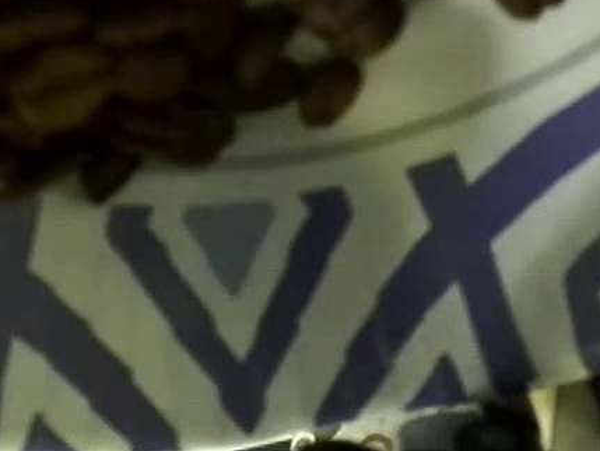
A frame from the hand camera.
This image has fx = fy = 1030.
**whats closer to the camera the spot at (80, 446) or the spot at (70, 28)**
The spot at (70, 28).

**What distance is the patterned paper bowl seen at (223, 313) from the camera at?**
Approximately 0.129 m.

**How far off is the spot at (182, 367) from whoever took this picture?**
Approximately 0.127 m.

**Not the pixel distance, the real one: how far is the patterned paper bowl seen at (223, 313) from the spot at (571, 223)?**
Approximately 0.045 m.

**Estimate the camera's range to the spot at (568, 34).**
Approximately 0.119 m.

